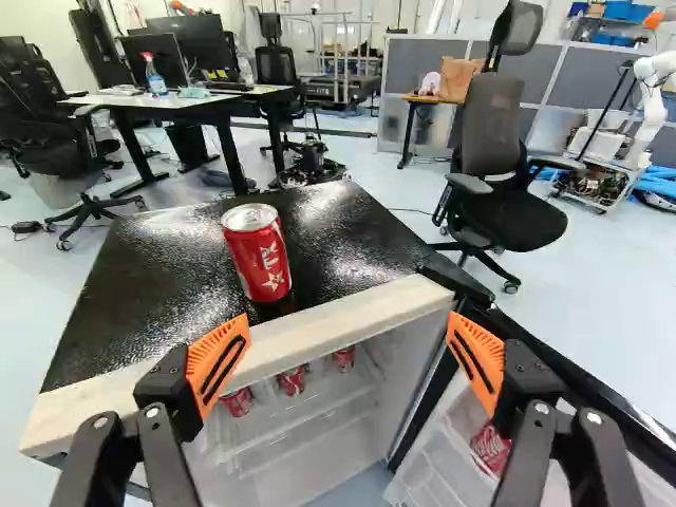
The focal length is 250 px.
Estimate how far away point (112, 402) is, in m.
0.206
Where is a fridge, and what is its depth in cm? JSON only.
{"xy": [127, 302], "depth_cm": 29.0}
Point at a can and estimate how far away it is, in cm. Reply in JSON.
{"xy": [258, 254], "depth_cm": 25.1}
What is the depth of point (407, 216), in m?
2.114
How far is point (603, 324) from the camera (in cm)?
127.7
